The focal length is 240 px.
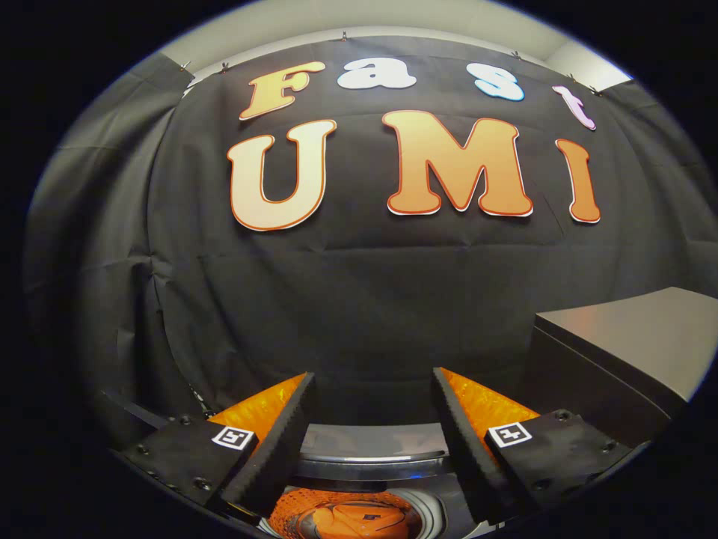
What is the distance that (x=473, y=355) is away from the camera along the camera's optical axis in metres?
0.53

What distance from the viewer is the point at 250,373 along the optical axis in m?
0.63

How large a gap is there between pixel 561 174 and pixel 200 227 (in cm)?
108.5

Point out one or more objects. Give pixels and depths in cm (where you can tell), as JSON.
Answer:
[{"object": "orange garment", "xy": [354, 518]}, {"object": "washing machine", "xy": [374, 449]}, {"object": "black cloth wall", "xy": [370, 285], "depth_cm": 54.9}]

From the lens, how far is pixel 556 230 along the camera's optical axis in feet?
1.57

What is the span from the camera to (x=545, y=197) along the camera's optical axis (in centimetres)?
47.2

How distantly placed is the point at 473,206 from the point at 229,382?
0.93 m

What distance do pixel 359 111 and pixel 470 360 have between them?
811 millimetres

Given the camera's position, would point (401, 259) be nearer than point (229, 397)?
Yes

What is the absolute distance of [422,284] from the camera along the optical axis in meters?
0.53

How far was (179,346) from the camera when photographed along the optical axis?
54.2 cm

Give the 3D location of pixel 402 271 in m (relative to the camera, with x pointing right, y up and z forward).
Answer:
(0.096, -0.005, 0.538)

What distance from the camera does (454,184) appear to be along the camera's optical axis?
502 mm

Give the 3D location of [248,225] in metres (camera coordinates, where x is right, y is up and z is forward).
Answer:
(-0.290, 0.131, 0.574)

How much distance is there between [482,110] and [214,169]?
0.82 meters

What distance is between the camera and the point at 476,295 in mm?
521

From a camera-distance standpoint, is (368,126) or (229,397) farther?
(229,397)
